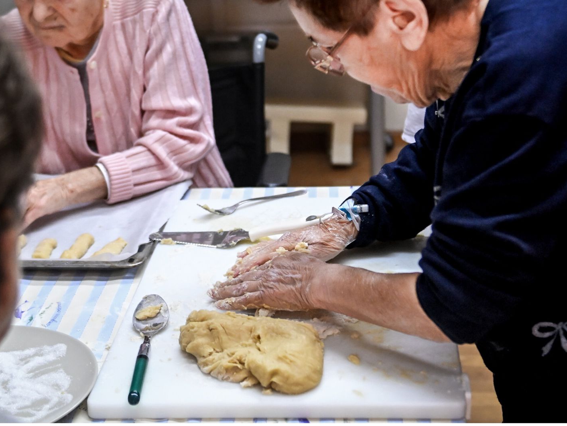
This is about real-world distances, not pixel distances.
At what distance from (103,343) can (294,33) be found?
312cm

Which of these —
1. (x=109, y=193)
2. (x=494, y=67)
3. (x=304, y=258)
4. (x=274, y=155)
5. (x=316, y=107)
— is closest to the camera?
(x=494, y=67)

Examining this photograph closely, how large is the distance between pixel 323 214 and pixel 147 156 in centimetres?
62

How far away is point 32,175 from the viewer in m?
0.51

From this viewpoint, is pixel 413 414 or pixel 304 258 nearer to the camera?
pixel 413 414

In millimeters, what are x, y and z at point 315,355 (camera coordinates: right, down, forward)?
(55, 246, 975)

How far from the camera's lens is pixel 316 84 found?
410cm

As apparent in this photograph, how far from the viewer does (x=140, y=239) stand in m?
1.48

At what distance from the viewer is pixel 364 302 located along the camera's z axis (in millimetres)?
1010

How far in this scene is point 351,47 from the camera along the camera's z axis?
96 cm

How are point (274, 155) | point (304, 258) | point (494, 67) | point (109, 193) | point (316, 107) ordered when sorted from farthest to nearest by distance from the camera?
point (316, 107) → point (274, 155) → point (109, 193) → point (304, 258) → point (494, 67)

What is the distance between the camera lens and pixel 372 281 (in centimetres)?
101

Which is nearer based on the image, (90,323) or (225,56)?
(90,323)

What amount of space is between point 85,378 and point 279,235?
60 centimetres

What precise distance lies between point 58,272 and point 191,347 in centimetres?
52

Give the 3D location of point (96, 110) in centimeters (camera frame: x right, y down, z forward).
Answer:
(-61, -33, 184)

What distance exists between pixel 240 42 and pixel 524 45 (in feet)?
5.86

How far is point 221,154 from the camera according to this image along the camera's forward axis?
2.39 meters

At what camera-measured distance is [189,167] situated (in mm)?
1874

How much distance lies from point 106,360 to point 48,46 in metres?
1.18

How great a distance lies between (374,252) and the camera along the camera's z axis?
4.41 ft

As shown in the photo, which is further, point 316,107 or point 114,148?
point 316,107

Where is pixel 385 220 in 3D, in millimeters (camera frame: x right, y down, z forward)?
(236, 16, 1313)
